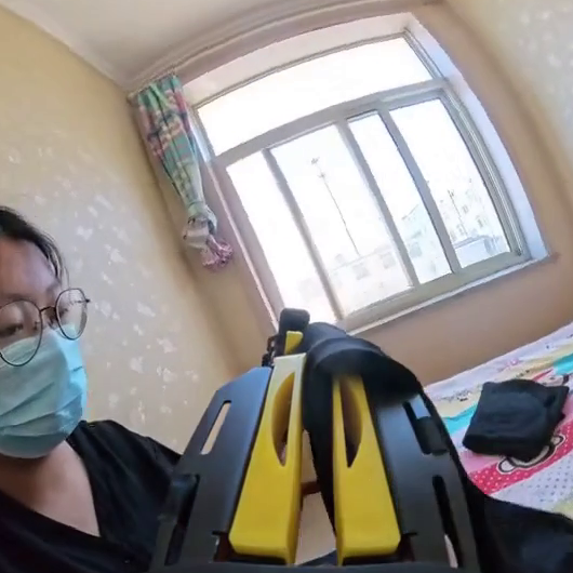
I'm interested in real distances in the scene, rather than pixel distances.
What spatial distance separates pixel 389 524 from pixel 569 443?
30.81 inches

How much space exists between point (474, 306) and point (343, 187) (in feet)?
3.270

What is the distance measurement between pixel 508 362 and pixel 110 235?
162.1cm

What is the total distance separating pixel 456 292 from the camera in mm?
1455

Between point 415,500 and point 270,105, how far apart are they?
2.176m

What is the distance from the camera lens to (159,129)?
164.4 cm

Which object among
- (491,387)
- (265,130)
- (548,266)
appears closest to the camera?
(491,387)

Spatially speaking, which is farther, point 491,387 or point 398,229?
point 398,229

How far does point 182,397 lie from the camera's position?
108.7cm

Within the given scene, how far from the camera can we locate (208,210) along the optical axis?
1.576m

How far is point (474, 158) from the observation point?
1638mm

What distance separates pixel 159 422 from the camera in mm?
898

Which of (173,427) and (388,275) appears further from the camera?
(388,275)

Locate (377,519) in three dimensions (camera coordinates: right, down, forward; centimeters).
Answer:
(2.0, 5.0, 5.0)

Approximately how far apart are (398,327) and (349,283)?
0.380 metres

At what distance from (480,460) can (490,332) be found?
1048 mm

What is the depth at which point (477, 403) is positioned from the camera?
79.8 cm

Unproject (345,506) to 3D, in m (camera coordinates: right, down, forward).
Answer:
(0.013, 0.048, 0.054)

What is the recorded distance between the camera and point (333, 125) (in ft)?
5.893

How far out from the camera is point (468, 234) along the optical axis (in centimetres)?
164.2

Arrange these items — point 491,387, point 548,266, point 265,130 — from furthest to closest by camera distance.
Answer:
point 265,130
point 548,266
point 491,387

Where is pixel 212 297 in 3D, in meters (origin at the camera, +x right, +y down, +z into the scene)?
(-0.417, 0.054, 1.694)
